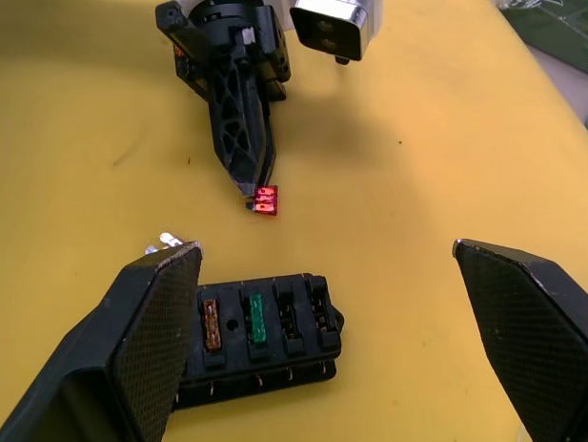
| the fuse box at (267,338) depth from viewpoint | 15 centimetres |
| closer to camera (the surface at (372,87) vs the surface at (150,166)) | the surface at (150,166) |
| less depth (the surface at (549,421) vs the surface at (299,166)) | the surface at (549,421) |
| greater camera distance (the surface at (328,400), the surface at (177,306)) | the surface at (328,400) |
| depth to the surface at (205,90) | 22 centimetres |
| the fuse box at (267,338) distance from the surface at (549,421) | 10 centimetres |
